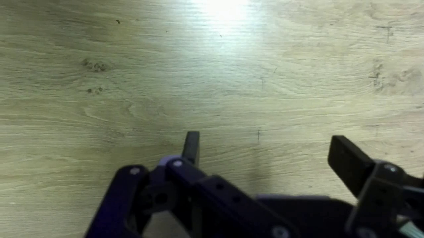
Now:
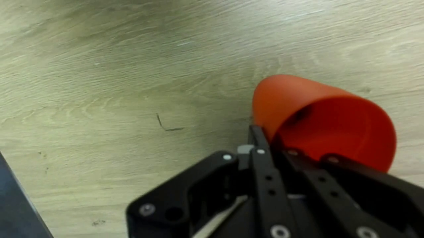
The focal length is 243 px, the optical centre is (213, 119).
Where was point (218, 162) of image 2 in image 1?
on the gripper
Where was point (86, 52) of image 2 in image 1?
[3, 191]
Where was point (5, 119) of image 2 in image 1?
out of view
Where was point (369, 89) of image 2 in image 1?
out of view
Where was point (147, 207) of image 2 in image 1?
on the gripper
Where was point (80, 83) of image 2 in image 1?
out of view
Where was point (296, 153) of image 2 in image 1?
on the gripper
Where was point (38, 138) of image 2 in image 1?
out of view
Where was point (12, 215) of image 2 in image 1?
out of view
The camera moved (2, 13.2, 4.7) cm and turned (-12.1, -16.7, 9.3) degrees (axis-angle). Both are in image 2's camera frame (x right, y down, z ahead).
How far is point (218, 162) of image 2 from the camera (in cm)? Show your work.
Same point in image 1: it moves with the camera, so can't triangulate
Depth by eye ≈ 11.5 cm
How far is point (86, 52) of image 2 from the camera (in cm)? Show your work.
Same point in image 1: (3, 191)
Lens distortion: small
Corrected for the turn = (3, 191) rotated by (12.1, 16.7, -9.3) degrees = (117, 152)
Disparity in y = 152 - 52 = 100 px
Pixels from centre = 152 - 119 = 33 px
Depth = (focal length × move down - pixels from centre × move ahead) / disparity = (243 × 13.2 - 33 × 4.7) / 100 = (3207.6 - 155.1) / 100 = 3052.5 / 100 = 30.5 cm
